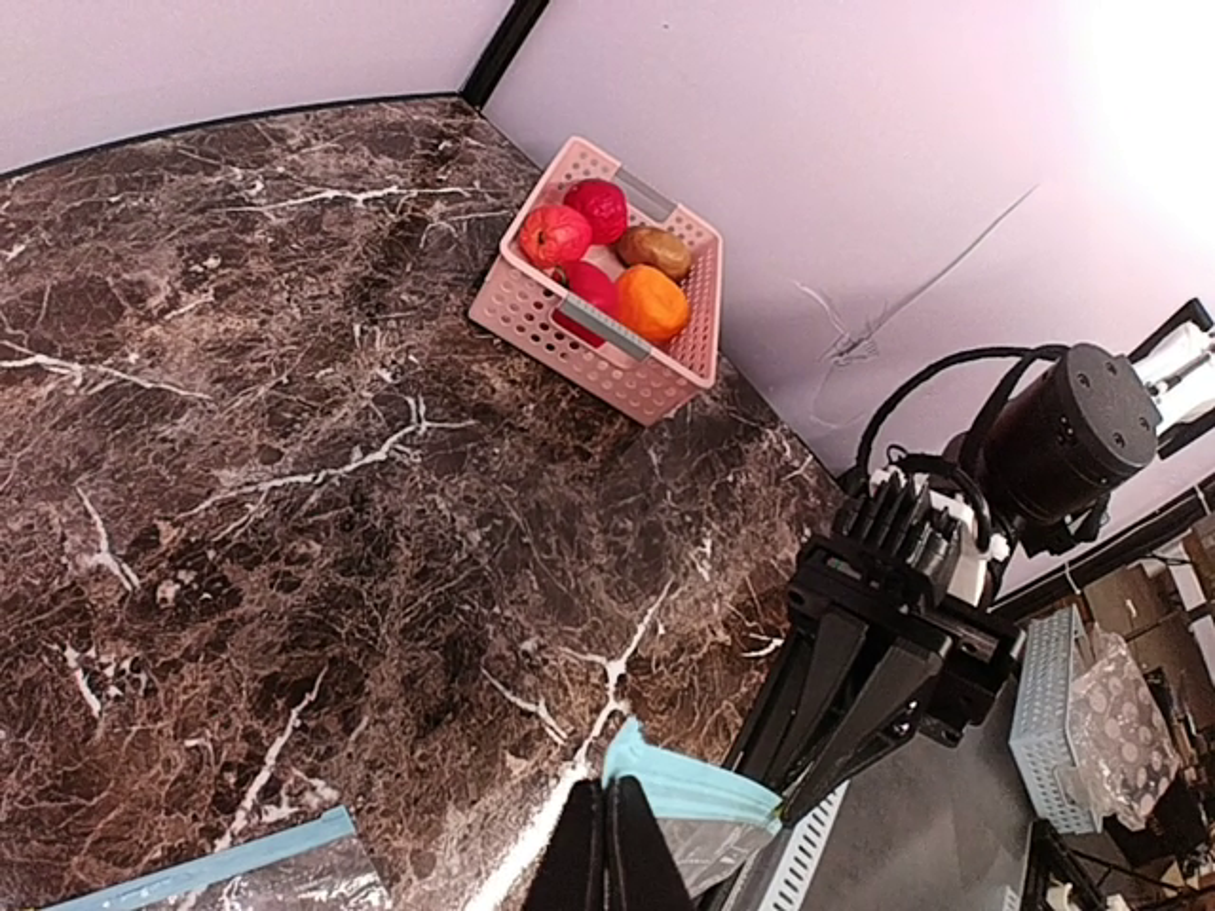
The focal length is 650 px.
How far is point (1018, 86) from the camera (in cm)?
49.4
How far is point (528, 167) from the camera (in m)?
0.736
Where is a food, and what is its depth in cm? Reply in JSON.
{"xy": [655, 247], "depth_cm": 68.0}
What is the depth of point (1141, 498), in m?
0.586
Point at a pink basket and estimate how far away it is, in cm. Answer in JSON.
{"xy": [642, 378], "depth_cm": 54.3}
